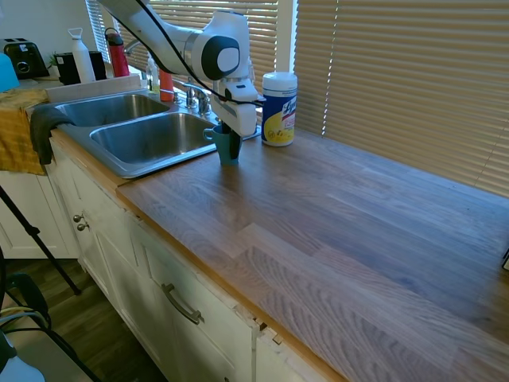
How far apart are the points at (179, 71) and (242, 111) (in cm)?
15.6
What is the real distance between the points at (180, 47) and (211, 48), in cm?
7.0
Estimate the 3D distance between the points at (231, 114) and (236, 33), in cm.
17.8
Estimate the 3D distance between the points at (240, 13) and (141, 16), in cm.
19.8
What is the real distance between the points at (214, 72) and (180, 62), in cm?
7.4
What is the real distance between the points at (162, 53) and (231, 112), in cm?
19.7
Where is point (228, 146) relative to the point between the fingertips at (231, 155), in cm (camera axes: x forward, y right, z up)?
0.1, -0.9, 2.4
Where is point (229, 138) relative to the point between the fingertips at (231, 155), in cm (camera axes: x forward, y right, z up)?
-1.1, -0.6, 4.4
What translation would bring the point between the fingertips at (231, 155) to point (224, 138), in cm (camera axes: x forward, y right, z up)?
-1.3, -1.8, 4.6
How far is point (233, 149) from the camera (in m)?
0.816
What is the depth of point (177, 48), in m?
0.623
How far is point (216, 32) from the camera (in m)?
0.613
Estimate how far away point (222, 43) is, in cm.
60.5
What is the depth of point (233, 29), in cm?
64.2
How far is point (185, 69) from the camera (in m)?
0.640
